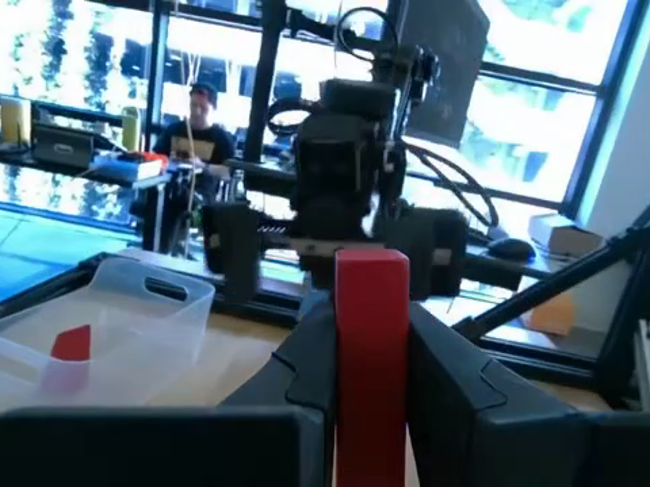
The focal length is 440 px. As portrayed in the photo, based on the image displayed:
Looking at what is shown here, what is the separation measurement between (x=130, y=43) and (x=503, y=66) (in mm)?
2591

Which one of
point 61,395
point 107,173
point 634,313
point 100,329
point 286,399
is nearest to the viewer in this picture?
point 286,399

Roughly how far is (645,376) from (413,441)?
59.7cm

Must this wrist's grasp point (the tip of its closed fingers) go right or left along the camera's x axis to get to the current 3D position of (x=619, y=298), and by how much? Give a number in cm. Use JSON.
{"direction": "right", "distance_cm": 37.8}

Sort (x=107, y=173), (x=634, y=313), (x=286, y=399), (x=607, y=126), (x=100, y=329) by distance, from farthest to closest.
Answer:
1. (x=607, y=126)
2. (x=107, y=173)
3. (x=634, y=313)
4. (x=100, y=329)
5. (x=286, y=399)

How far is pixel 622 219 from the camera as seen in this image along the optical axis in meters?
2.912

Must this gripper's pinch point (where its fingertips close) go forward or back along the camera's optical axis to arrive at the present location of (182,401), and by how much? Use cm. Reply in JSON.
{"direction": "forward", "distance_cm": 29.8}

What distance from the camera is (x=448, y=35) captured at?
103.8 centimetres

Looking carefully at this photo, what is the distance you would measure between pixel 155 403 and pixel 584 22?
358.6 cm

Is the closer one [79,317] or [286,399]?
[286,399]

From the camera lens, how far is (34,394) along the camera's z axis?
0.318 metres

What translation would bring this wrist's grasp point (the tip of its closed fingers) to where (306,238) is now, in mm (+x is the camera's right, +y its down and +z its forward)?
(-24, -23, 224)

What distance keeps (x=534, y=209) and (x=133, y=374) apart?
337.2 cm

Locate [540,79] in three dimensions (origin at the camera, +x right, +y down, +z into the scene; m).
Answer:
(1.514, -1.154, 3.048)

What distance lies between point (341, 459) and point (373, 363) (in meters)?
0.021

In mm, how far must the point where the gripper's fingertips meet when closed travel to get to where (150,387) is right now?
368

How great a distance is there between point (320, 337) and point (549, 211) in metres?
3.585

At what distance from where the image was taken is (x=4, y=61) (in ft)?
10.061

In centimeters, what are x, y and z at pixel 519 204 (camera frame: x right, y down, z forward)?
(144.9, -28.8, 325.4)

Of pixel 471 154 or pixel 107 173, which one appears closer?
pixel 107 173

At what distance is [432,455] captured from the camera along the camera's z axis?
2.89 inches

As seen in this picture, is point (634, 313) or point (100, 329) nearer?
point (100, 329)

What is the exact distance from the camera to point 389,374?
8.6 centimetres

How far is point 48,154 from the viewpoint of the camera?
5.915ft

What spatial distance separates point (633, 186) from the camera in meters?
2.865

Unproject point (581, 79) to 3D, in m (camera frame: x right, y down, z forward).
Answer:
(1.789, -1.148, 3.024)

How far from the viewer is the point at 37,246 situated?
9.694 ft
